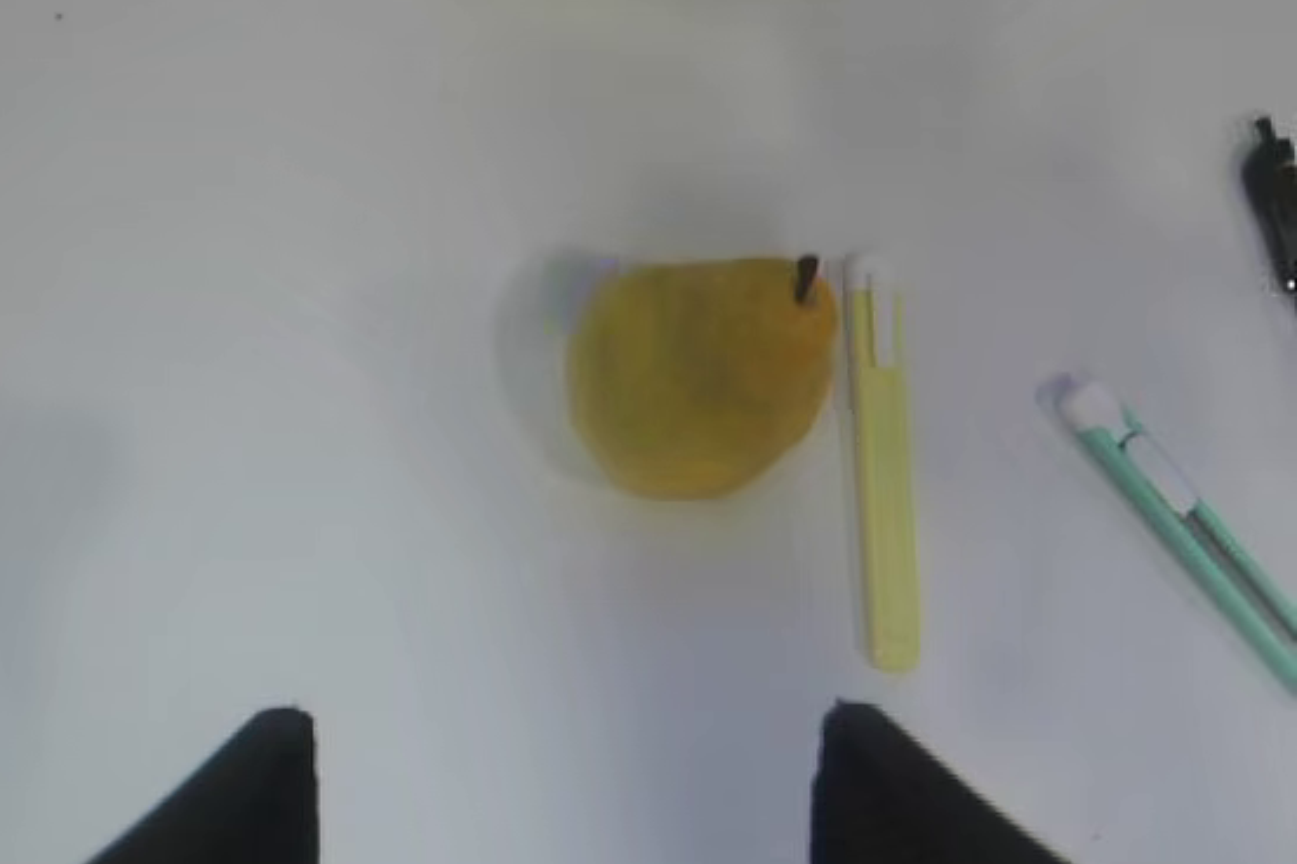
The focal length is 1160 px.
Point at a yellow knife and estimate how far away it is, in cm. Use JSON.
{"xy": [879, 462], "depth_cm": 35.9}
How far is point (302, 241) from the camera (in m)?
0.358
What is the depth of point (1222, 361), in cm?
37.9
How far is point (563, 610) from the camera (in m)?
0.352
